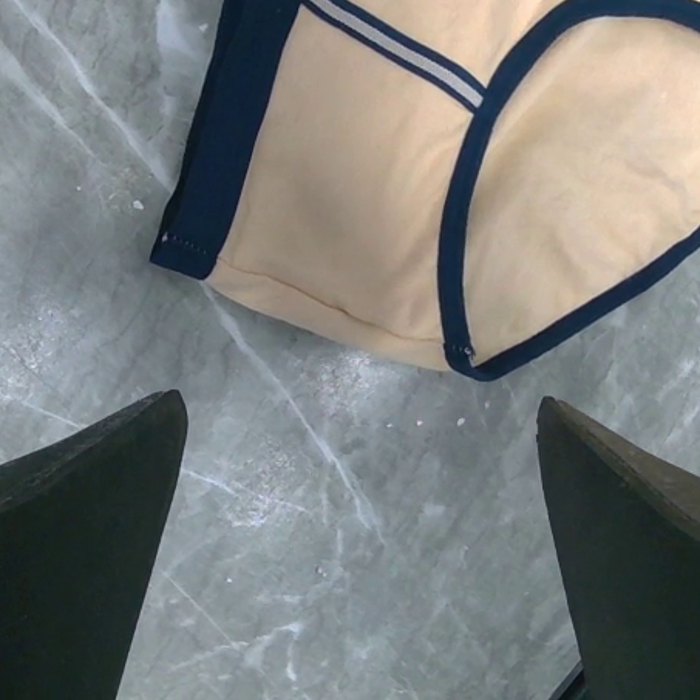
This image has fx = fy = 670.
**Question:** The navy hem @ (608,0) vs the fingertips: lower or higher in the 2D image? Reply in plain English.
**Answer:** The navy hem @ (608,0) is higher in the 2D image.

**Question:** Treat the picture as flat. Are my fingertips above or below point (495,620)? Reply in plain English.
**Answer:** The fingertips appear above point (495,620) in the picture.

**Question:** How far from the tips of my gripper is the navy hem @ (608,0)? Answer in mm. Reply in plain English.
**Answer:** My estimate: 152 millimetres.

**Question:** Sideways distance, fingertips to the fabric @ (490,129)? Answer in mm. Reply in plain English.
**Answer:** 38 millimetres right, approximately.

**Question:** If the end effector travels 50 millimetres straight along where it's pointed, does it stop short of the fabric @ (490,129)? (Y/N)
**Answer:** Y.

